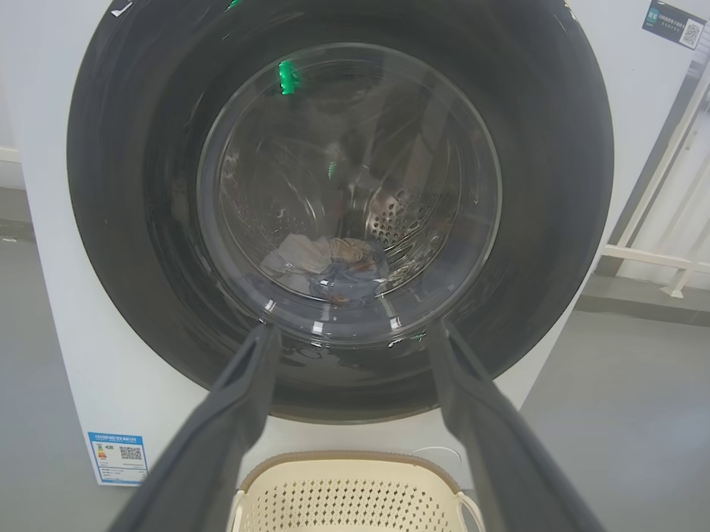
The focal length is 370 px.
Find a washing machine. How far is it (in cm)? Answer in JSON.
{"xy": [339, 169], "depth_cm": 38.3}
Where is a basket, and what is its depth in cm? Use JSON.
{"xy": [319, 498], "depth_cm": 50.5}
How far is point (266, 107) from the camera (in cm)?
33.1
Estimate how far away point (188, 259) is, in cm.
36.2
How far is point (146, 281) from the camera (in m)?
0.345
